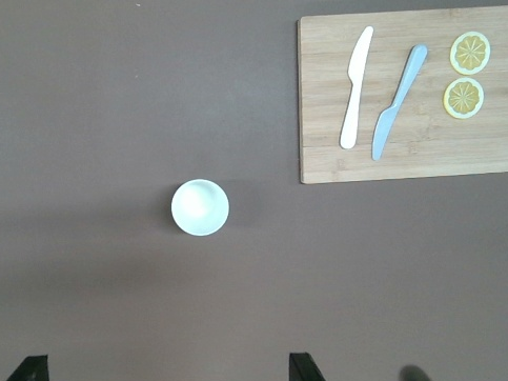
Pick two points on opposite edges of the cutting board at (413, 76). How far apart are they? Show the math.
Actual size ≈ 24.0 cm
Edge pixels: (410, 12), (419, 176)
Size in pixels = √((419 - 410)² + (176 - 12)²) = 164 px
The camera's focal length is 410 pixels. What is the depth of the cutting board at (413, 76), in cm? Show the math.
Depth = focal length × actual size / size in pixels = 410 × 24.0 / 164 = 60.0 cm
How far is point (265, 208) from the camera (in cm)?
63.2
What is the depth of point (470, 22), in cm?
59.1
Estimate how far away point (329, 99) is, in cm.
60.1
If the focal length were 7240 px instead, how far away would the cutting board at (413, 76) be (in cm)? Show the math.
Depth = focal length × actual size / size in pixels = 7240 × 24.0 / 164 = 1059.5 cm
